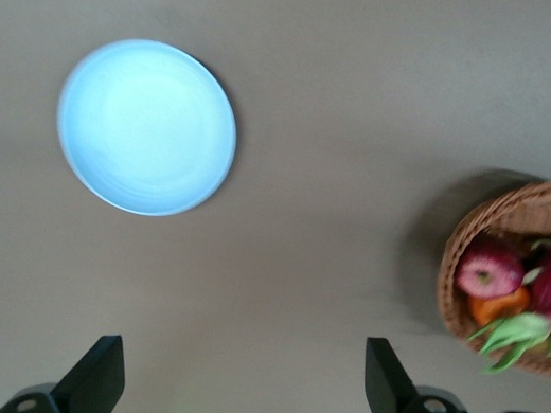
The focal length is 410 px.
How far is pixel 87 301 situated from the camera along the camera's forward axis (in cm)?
55.9

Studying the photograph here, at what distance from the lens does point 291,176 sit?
515 mm

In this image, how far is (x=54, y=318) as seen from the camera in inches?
22.27

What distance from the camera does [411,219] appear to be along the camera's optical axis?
537 millimetres

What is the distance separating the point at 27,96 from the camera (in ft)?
1.561

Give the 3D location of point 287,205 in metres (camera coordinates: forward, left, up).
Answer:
(0.526, -0.015, 0.001)

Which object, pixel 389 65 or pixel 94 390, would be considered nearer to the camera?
pixel 94 390

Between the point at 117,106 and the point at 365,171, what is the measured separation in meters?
0.309

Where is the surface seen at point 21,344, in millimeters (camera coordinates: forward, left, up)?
(576, 362, -197)

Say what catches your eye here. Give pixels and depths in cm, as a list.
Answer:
- blue plate (147, 125): 48.5 cm
- apple (490, 268): 46.3 cm

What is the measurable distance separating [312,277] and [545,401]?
42.6cm

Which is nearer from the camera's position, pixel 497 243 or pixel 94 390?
pixel 94 390

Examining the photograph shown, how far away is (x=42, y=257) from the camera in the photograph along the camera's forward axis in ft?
1.764

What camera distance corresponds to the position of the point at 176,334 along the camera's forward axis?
0.578 meters

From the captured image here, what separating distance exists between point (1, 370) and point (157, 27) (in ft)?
1.742

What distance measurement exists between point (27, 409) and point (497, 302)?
524 millimetres

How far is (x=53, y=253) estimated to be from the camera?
536mm

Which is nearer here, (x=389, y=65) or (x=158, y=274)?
(x=389, y=65)
